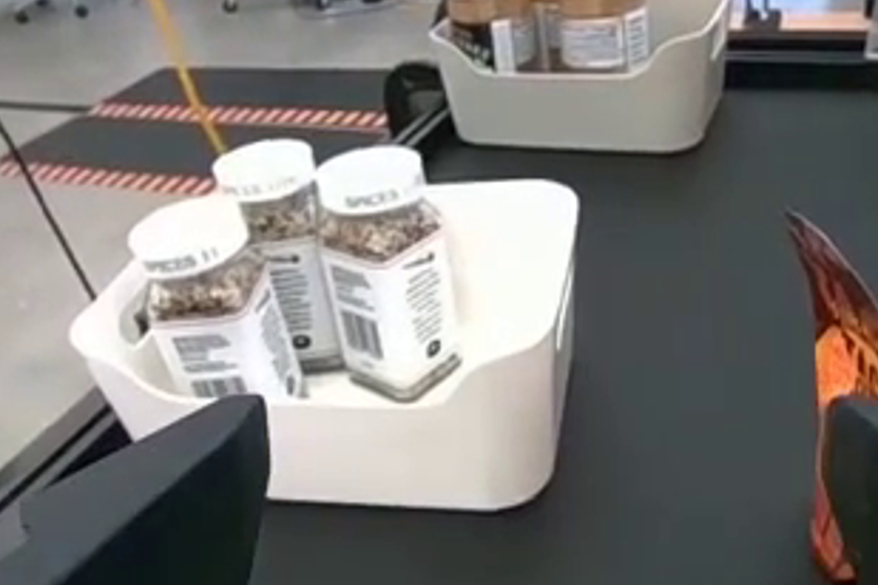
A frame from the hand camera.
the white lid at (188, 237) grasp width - 45 mm
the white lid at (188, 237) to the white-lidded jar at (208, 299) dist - 26 mm
